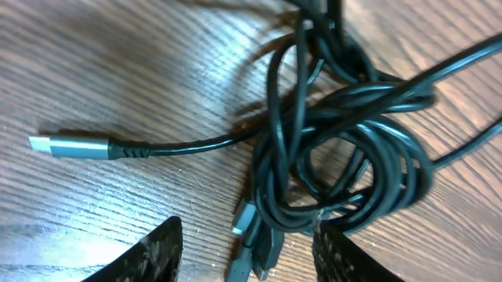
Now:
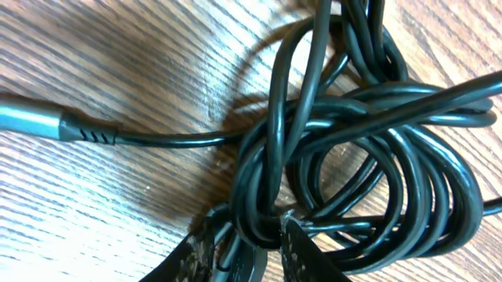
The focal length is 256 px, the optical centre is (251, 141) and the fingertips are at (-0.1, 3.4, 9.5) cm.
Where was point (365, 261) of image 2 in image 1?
[357, 222]
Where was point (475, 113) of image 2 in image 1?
[422, 99]
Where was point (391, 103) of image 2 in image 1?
[360, 101]
